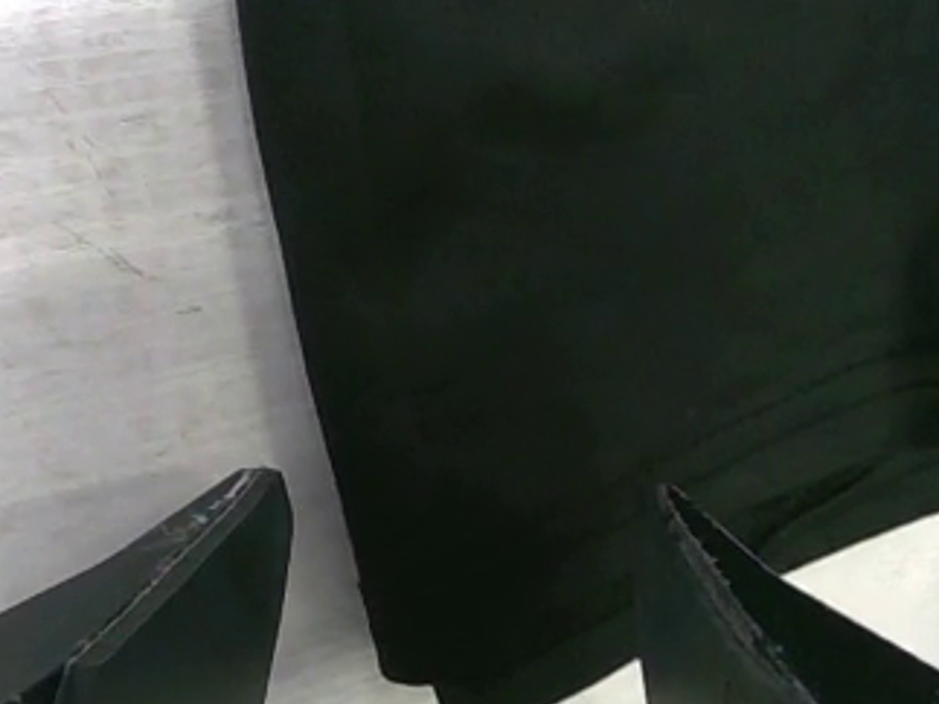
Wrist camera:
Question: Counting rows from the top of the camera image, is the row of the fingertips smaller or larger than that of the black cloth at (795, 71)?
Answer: Larger.

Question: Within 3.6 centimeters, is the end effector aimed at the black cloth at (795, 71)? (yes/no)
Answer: No.

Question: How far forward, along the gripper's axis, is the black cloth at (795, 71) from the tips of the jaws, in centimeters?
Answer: 6.3 centimeters.

